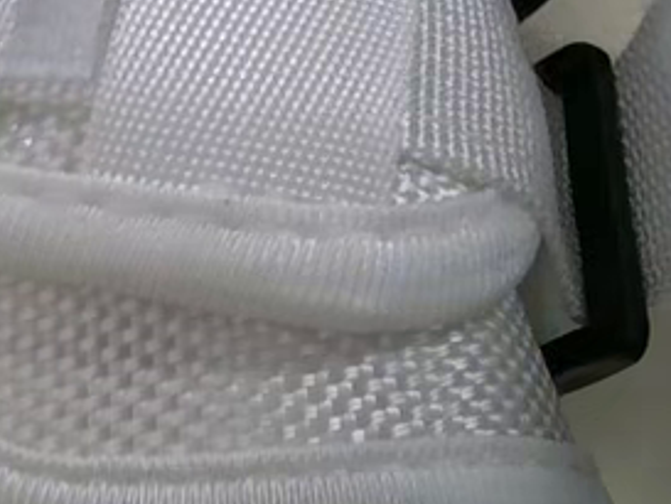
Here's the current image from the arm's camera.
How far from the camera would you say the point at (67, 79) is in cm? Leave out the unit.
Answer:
5.9
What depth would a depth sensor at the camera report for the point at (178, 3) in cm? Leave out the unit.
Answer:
6.1
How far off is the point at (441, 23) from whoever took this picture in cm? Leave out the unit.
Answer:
6.8
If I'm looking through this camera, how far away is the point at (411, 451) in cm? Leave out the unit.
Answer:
5.8
